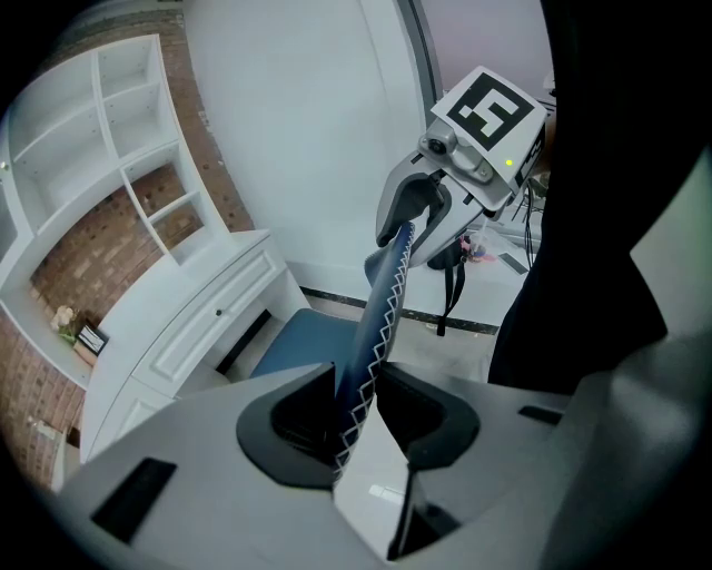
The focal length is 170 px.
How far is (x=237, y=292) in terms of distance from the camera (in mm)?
483

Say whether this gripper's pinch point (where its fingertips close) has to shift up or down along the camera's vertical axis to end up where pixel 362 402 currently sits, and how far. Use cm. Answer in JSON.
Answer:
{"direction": "down", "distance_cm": 2.1}

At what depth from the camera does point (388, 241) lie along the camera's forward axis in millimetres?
202

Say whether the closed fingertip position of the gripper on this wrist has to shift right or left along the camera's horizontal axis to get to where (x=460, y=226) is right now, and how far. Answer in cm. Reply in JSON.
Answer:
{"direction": "right", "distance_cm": 9.0}

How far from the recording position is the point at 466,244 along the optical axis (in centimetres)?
73.0

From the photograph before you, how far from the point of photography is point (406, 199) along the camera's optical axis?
179 millimetres

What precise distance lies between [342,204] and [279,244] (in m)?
0.627

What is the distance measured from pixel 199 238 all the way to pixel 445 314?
1420mm

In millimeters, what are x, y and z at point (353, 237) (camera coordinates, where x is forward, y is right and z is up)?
(819, 0, 223)

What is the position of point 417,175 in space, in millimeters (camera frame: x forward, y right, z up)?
(152, 67, 112)

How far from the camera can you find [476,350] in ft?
2.585

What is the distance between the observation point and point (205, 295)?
0.390 meters

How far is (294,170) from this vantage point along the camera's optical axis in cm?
68.9

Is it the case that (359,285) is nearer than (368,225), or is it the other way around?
(368,225)

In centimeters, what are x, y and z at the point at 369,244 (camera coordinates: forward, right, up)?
(80.4, 8.2, 18.6)

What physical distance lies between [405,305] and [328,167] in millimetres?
837

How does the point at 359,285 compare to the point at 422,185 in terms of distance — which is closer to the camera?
the point at 422,185

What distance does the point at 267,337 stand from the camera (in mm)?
1162

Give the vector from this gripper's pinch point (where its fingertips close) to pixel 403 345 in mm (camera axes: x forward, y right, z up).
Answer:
(822, 287, -320)

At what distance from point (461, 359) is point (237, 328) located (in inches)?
57.89

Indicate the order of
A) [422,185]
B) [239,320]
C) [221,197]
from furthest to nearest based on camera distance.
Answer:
[239,320], [221,197], [422,185]

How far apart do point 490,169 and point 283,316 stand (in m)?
1.288

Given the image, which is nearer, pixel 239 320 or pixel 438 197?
pixel 438 197

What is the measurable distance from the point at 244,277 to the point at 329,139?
1.968 feet

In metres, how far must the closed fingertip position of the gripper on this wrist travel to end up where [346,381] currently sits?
0.019

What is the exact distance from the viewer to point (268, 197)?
0.873 metres

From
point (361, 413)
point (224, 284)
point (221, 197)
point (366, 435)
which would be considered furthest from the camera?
point (221, 197)
